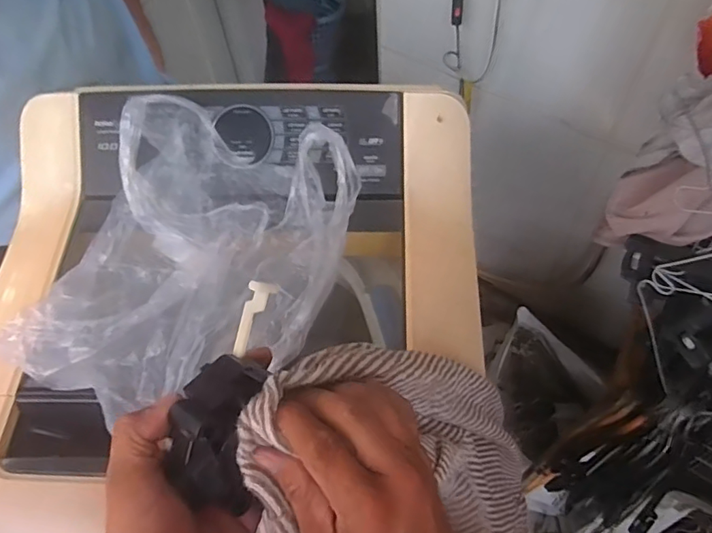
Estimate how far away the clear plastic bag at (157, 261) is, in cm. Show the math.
Endpoints: (3, 351), (343, 141)
Physical size ≈ 40.8 cm
Apparent size = √((343 - 3)² + (351 - 141)²) = 400 px
Focal length ≈ 520 px
Depth = focal length × physical size / apparent size = 520 × 40.8 / 400 = 53.0 cm
